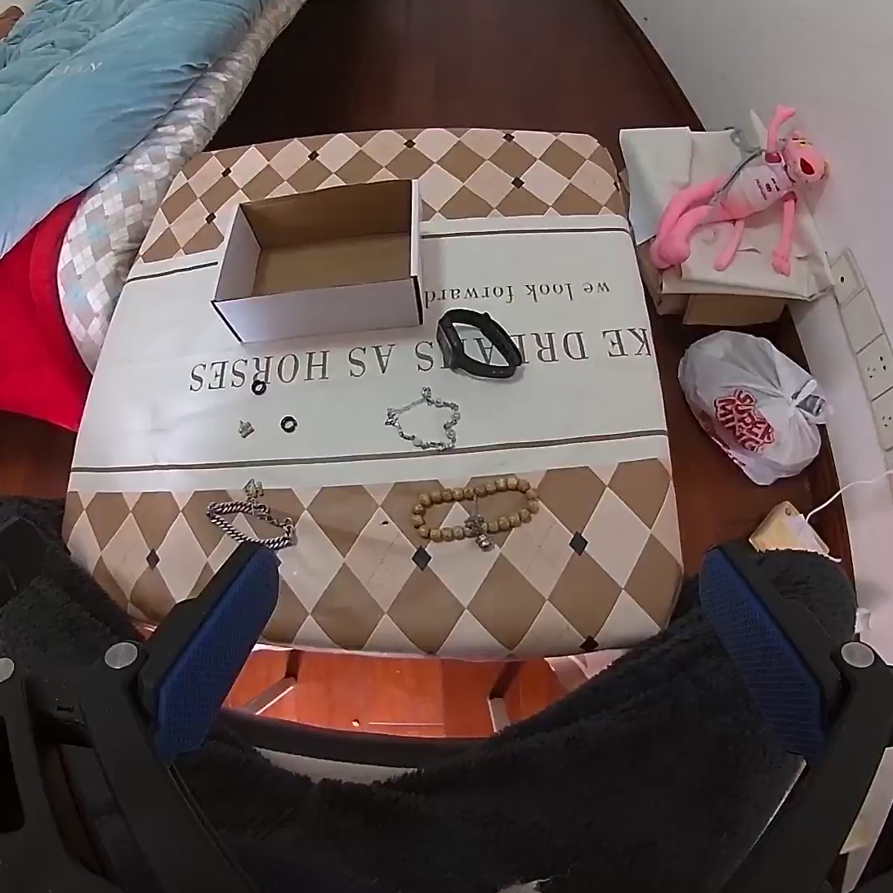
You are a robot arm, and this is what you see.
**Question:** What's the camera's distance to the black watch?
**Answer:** 412 mm

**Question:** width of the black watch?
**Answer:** 72 mm

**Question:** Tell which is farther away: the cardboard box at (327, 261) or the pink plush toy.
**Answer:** the pink plush toy

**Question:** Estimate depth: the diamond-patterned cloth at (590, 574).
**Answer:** 372 mm

